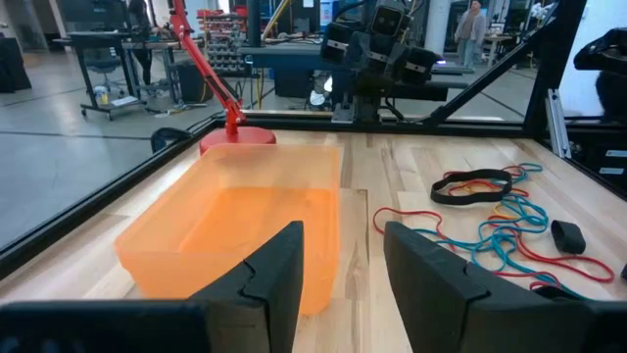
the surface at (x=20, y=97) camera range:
323.7 centimetres
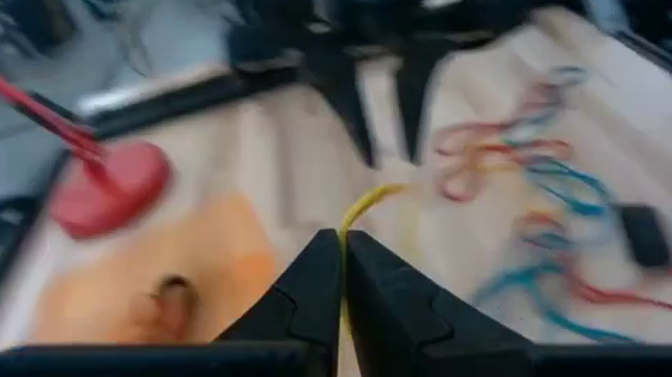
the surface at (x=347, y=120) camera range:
28.2 centimetres
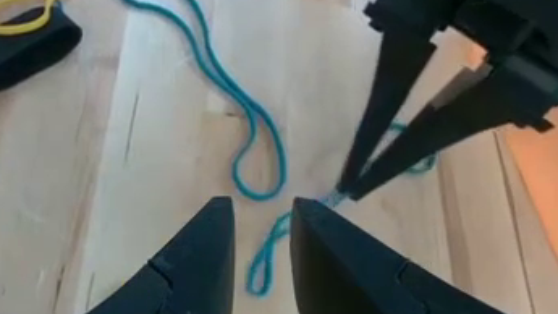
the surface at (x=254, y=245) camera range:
24.3 centimetres
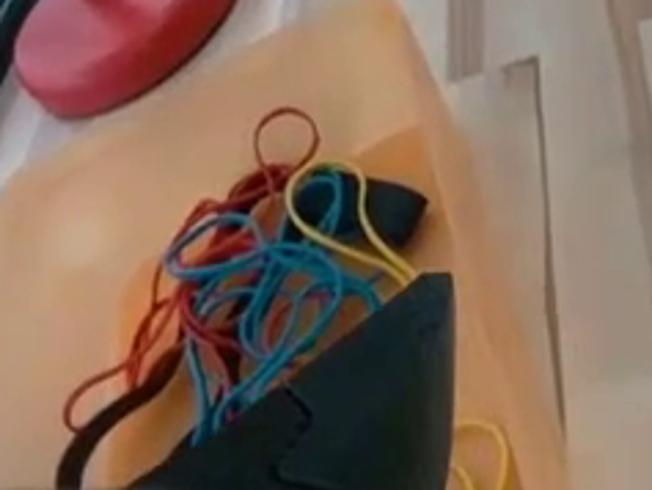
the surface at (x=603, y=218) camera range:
30.2 centimetres
